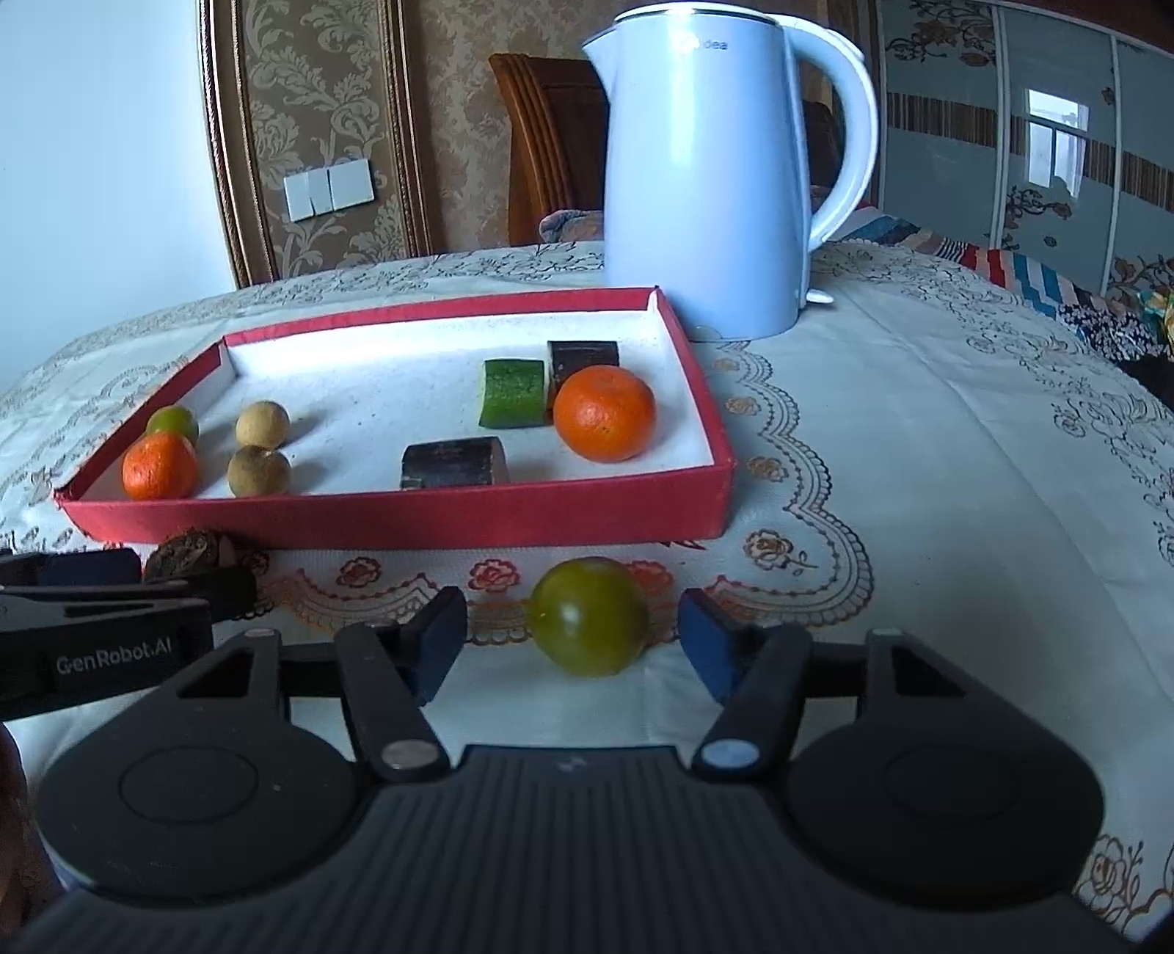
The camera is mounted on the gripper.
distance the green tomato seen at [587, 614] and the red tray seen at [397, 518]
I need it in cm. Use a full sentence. The segment joining the green tomato seen at [587, 614] and the red tray seen at [397, 518] has a length of 8.0cm.
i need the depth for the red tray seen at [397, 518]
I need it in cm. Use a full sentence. The distance between the lens and the red tray seen at [397, 518] is 18.3cm.
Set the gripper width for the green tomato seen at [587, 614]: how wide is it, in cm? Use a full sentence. The estimated width of the green tomato seen at [587, 614] is 3.2cm.
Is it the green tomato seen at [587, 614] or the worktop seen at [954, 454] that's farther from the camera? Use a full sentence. Given the green tomato seen at [587, 614] and the worktop seen at [954, 454], the farther one from the lens is the worktop.
